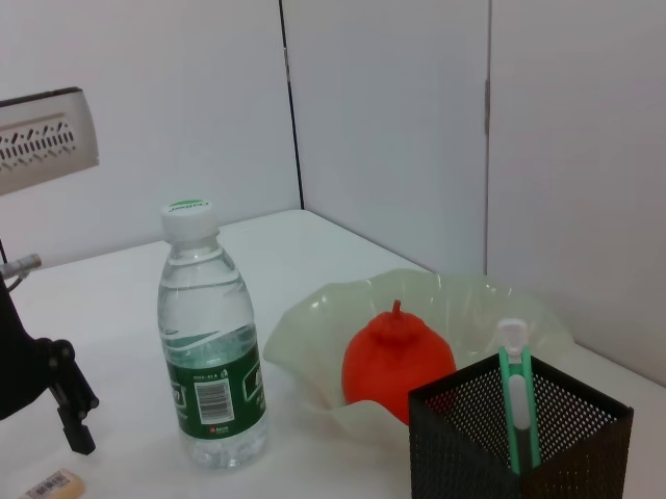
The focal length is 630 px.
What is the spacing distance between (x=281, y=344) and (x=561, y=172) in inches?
10.20

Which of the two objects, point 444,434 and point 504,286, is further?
point 504,286

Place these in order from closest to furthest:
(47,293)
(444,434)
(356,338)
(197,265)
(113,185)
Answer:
(444,434), (197,265), (356,338), (47,293), (113,185)

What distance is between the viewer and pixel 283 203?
0.937 meters

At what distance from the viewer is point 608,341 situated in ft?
1.663

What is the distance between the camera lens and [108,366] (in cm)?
56.1

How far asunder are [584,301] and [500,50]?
21.9 centimetres

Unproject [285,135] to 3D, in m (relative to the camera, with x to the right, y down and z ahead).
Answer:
(-0.078, -0.166, 0.906)

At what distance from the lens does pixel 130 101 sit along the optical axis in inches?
31.31

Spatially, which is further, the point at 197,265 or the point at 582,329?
the point at 582,329

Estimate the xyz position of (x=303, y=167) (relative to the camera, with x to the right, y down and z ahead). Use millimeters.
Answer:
(-54, -121, 917)

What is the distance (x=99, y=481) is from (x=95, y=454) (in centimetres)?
3.1

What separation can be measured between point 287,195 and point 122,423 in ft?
1.676

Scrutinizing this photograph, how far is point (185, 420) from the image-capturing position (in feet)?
1.350

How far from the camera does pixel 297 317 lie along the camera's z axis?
1.668ft

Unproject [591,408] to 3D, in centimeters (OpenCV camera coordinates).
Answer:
(11.7, 7.3, 29.6)

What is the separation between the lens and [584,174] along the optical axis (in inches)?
19.14

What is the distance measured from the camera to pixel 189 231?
370mm

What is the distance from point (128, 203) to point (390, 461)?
0.554 m

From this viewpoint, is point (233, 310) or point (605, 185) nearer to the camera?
point (233, 310)

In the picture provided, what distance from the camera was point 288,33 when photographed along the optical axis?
85.0 centimetres

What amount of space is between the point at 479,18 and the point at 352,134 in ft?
0.851

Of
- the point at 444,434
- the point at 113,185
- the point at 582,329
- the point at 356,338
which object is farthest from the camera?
the point at 113,185
